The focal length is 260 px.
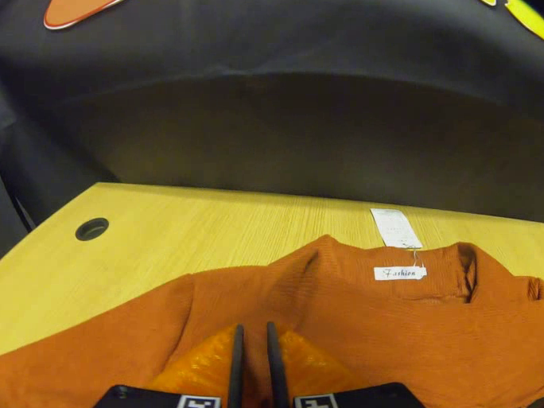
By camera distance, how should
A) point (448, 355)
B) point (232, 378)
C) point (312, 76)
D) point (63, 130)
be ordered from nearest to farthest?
point (232, 378), point (448, 355), point (312, 76), point (63, 130)

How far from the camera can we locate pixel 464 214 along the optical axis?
1.023 ft

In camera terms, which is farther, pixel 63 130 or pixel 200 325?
pixel 63 130

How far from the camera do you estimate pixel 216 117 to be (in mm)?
280

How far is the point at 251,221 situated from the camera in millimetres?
318

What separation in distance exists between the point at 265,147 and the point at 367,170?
13.2cm

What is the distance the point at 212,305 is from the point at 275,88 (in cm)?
24.4

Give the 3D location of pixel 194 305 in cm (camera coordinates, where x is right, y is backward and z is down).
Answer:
(-6.5, -19.2, 9.7)

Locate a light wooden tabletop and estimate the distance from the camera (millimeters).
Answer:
(192, 234), 297 millimeters

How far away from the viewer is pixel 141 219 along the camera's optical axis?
323 mm

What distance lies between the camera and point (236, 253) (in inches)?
10.56

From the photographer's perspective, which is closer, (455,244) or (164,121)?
(455,244)

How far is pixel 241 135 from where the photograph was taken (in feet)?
0.975

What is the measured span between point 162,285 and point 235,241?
0.339ft

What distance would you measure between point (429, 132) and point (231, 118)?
0.229 metres

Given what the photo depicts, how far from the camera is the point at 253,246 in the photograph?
27.7cm

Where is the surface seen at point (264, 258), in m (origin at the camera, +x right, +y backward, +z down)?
(-0.008, -0.261, 0.065)

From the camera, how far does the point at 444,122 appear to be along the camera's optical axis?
0.227 m
